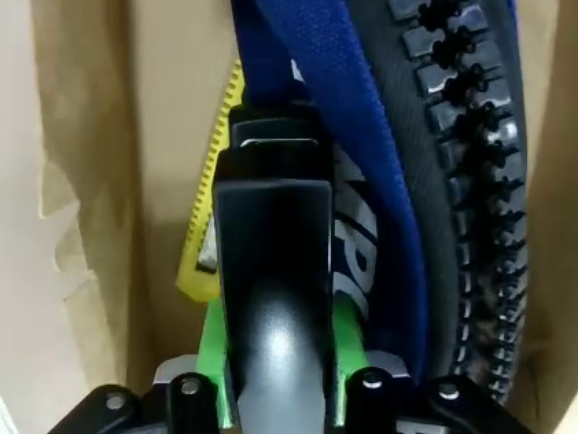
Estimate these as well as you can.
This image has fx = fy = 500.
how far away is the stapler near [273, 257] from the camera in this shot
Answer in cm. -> 11 centimeters
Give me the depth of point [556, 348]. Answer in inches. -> 7 inches
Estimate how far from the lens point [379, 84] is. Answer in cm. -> 10 centimeters
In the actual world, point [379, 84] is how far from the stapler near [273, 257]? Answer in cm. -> 4 centimeters
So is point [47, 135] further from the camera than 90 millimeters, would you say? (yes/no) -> yes
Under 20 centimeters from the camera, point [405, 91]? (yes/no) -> yes
